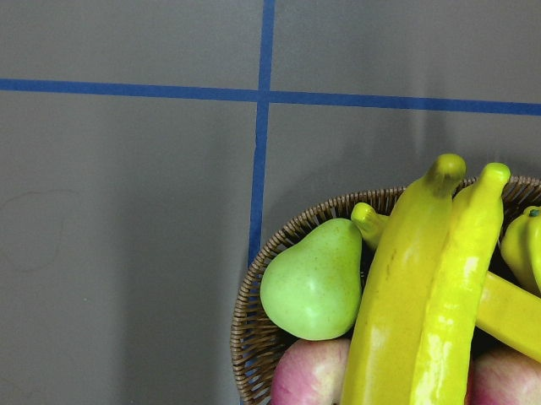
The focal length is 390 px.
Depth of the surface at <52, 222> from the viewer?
Maybe 0.338 metres.
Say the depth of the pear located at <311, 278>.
0.254 metres or so.
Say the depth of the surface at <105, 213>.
That's 0.337 metres.
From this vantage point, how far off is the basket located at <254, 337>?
Estimated at 0.307 metres.
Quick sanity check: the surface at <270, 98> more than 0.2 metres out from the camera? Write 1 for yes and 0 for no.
1
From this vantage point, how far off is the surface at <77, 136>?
Maybe 0.336 metres.
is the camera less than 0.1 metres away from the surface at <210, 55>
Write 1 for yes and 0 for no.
0
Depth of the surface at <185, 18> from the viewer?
Looks like 0.333 metres.
